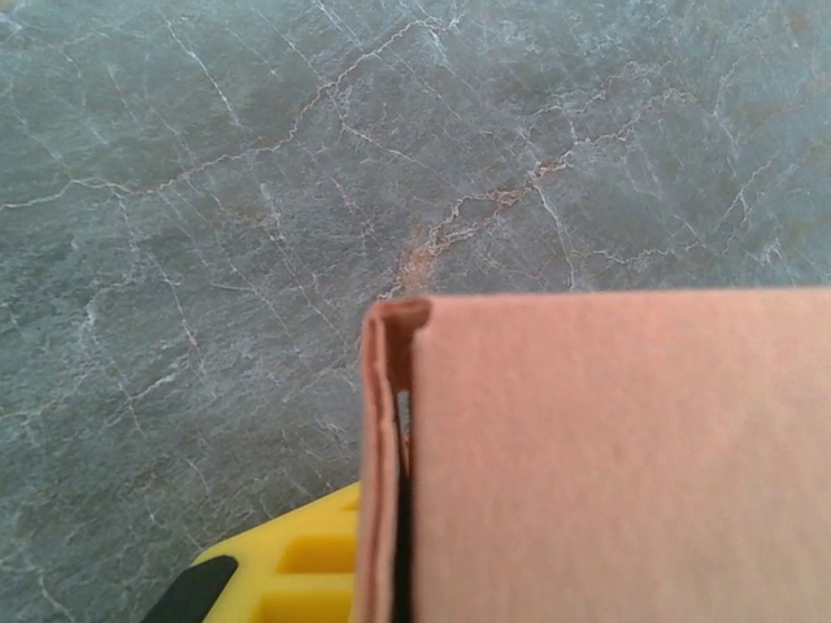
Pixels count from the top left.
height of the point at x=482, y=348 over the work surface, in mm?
74 millimeters
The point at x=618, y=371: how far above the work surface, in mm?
82 millimeters
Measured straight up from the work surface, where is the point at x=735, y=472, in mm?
89 millimeters
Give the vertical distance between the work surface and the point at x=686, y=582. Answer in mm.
87 millimeters
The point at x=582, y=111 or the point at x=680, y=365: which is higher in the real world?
the point at x=680, y=365
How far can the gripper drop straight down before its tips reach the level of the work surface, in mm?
34 millimeters
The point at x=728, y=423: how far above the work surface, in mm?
88 millimeters
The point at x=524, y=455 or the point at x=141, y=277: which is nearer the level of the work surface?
the point at x=141, y=277
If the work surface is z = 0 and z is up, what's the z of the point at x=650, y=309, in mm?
83 millimeters
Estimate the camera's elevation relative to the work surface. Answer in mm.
120 millimeters
